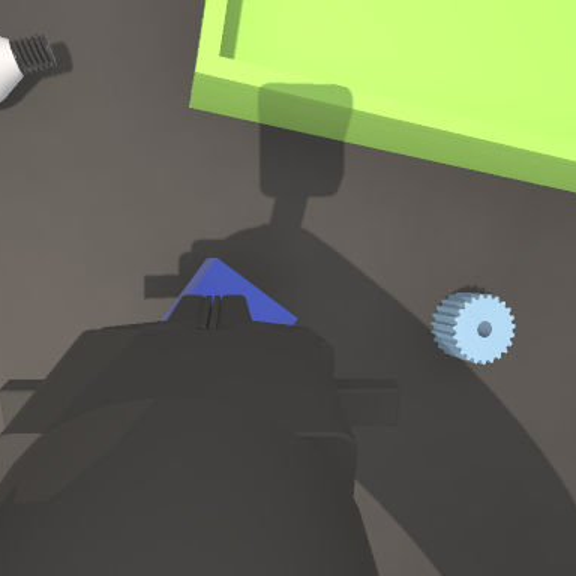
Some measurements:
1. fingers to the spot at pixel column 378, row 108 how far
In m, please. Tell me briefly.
Something like 0.117 metres.
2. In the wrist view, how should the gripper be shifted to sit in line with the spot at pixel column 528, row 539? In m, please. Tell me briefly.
Move 0.171 metres to the right and 0.160 metres down.
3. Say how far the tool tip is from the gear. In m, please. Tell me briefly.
About 0.142 metres from the gear.
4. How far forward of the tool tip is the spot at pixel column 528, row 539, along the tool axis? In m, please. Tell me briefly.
It's 0.067 metres.
